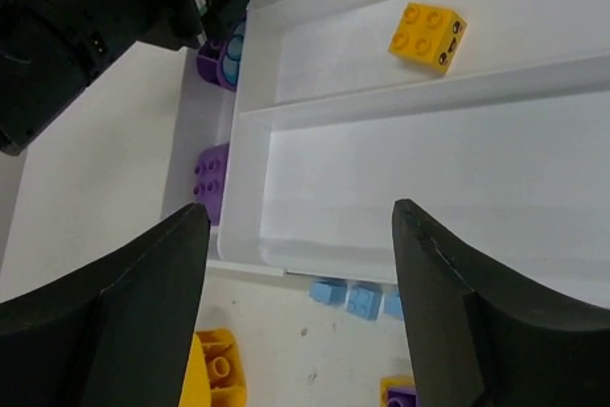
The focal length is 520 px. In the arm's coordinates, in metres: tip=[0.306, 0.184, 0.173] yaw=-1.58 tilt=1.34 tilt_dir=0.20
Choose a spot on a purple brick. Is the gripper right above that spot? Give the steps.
Purple brick: at (211, 168)
Going straight down, the gripper lands at: (507, 269)
Gap right in the image ≈ -0.204 m
Gap up in the image ≈ 0.094 m
Image right, in the arm's axes = (cos(yaw), sin(yaw)) = (cos(-1.58), sin(-1.58)) = (-0.009, -1.000)
Image up, in the arm's axes = (-sin(yaw), cos(yaw)) = (1.000, -0.009)
Move = gap right × image right + gap up × image up = -0.204 × (-0.009, -1.000) + 0.094 × (1.000, -0.009) = (0.096, 0.203) m
Goal = tip + move = (0.306, 0.184) + (0.096, 0.203) = (0.402, 0.387) m
Length of the move = √(0.096² + 0.203²) = 0.225 m
Lined up (within 0.02 m)? 0.225 ≥ 0.02, so no
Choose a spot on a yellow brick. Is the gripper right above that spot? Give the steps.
Yellow brick: at (428, 35)
Going straight down, the gripper lands at: (507, 269)
Gap right in the image ≈ -0.015 m
Gap up in the image ≈ 0.127 m
Image right, in the arm's axes = (cos(yaw), sin(yaw)) = (cos(-1.58), sin(-1.58)) = (-0.009, -1.000)
Image up, in the arm's axes = (-sin(yaw), cos(yaw)) = (1.000, -0.009)
Move = gap right × image right + gap up × image up = -0.015 × (-0.009, -1.000) + 0.127 × (1.000, -0.009) = (0.127, 0.014) m
Goal = tip + move = (0.306, 0.184) + (0.127, 0.014) = (0.433, 0.198) m
Length of the move = √(0.127² + 0.014²) = 0.128 m
Lined up (within 0.02 m)? 0.128 ≥ 0.02, so no
